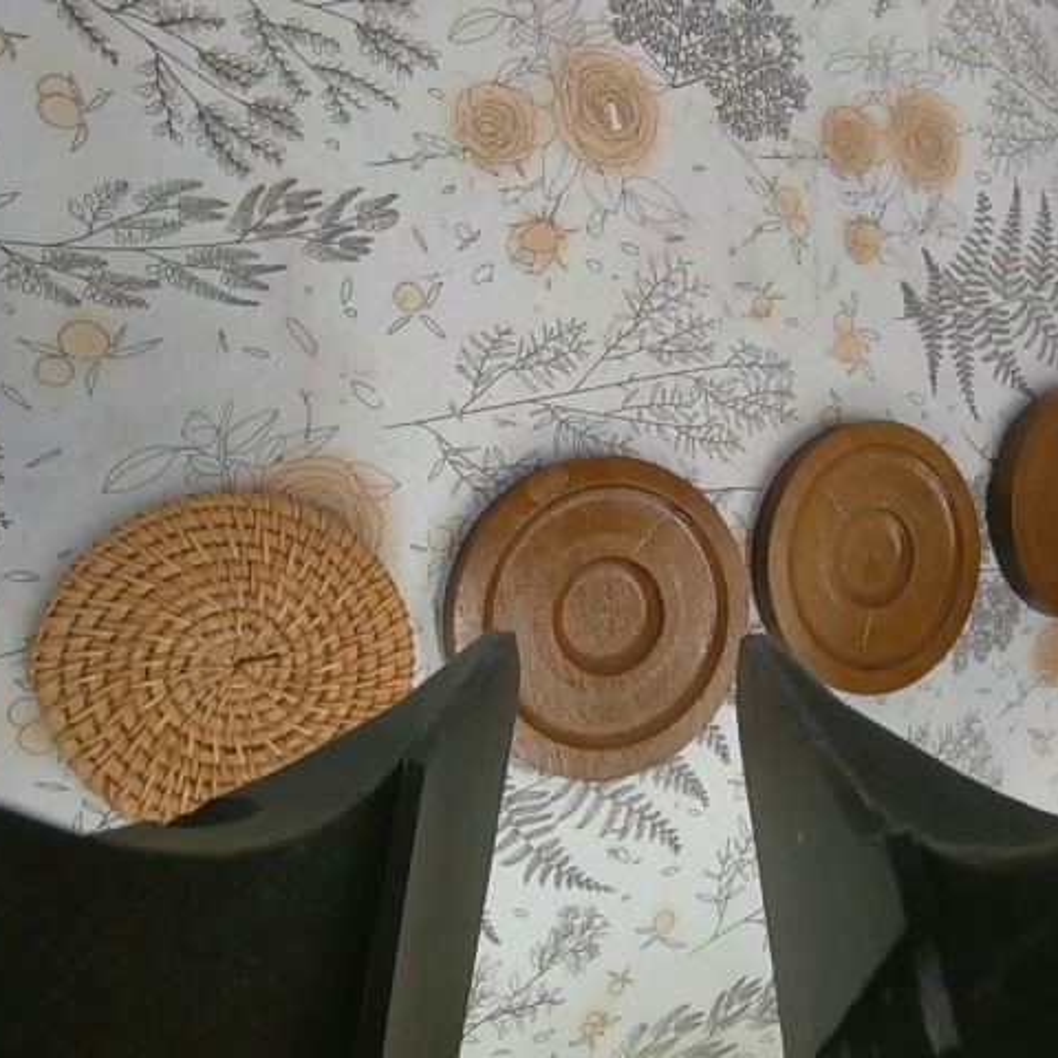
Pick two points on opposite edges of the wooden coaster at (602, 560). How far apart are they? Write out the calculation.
True size ≈ 10.8 cm
Opposite edges: (518, 485), (689, 742)
Size in the image = √((689 − 518)² + (742 − 485)²) = 309 px
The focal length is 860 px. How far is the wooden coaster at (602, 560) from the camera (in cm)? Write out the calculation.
Distance from the camera = focal length × true size / size in the image = 860 × 10.8 / 309 = 30.1 cm
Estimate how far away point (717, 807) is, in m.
0.32
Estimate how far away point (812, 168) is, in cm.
33.1
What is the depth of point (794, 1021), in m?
0.10
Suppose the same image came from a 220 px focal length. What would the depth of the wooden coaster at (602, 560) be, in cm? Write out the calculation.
Distance from the camera = focal length × true size / size in the image = 220 × 10.8 / 309 = 7.7 cm
